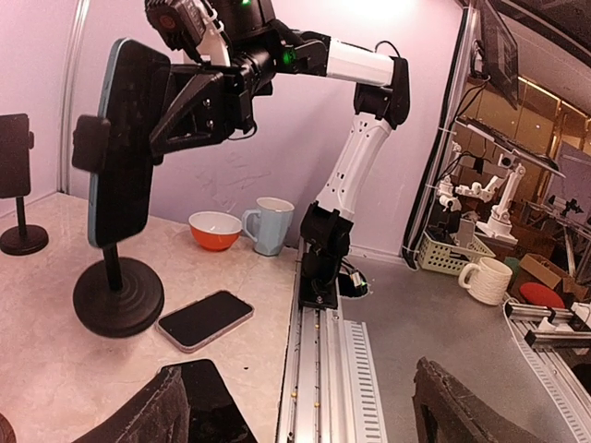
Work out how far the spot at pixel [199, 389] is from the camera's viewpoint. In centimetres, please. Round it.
Approx. 33 centimeters
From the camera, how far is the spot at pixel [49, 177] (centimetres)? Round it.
Approx. 75 centimeters
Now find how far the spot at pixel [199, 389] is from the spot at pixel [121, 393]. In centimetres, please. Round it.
Approx. 9 centimeters
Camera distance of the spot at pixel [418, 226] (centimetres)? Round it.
Approx. 81 centimeters
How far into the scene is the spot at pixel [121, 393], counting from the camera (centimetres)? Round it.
Approx. 30 centimeters
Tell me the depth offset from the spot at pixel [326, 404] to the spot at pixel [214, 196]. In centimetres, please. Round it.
Approx. 47 centimeters
